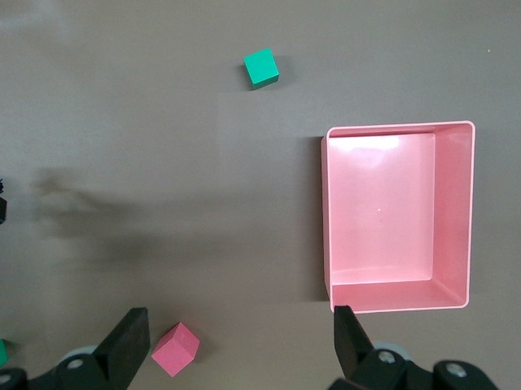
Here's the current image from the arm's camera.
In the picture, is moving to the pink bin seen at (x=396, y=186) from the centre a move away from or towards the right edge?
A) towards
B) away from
A

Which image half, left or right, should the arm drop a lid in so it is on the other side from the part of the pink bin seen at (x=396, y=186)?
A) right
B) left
B

